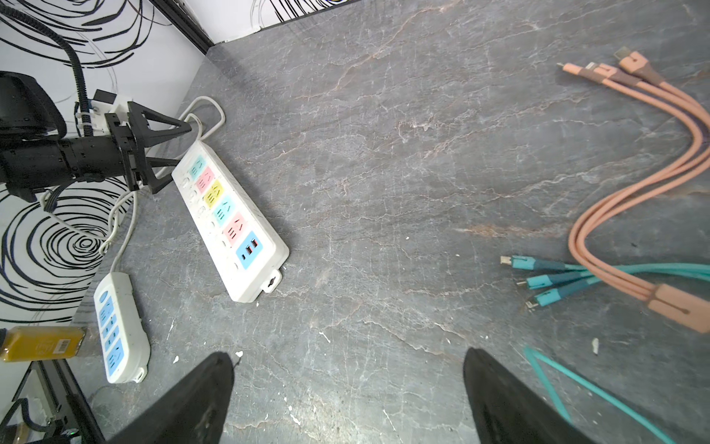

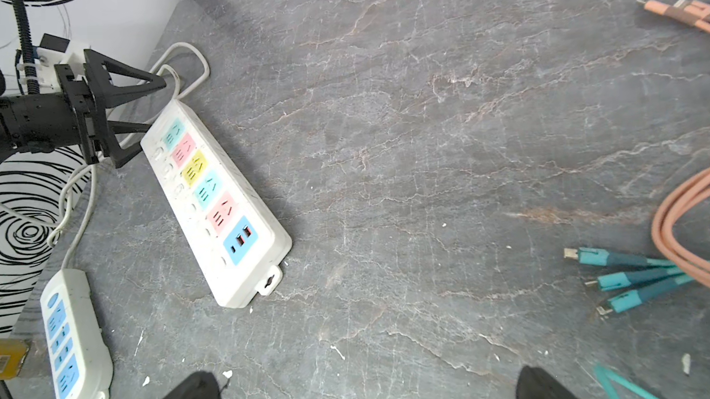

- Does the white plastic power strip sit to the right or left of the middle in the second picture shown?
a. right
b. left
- b.
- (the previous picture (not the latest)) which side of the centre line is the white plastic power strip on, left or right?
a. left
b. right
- a.
